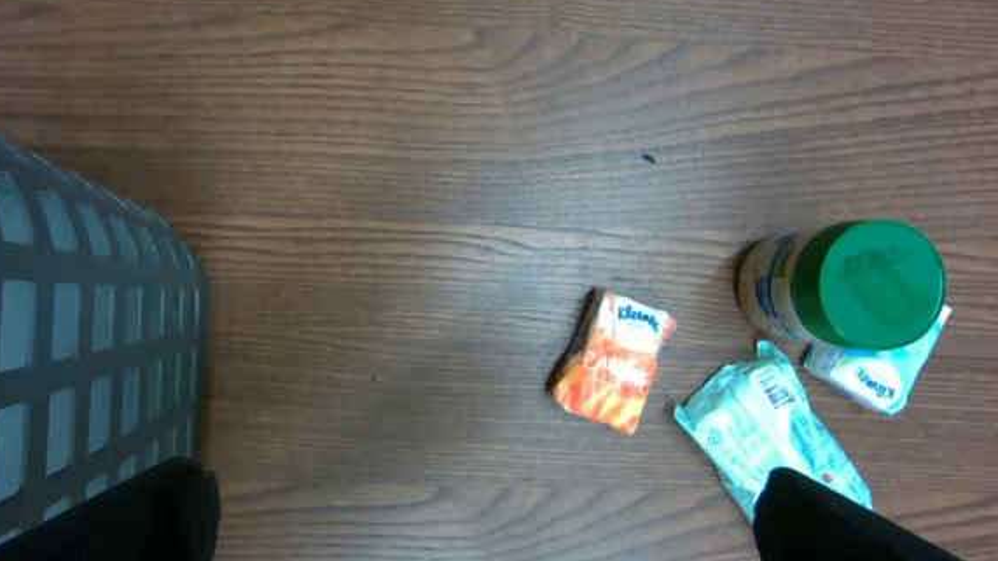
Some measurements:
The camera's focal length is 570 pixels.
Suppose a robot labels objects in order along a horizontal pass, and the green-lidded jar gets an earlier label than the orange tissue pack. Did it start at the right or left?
Right
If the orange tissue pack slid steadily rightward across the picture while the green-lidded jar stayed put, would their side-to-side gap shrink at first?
Yes
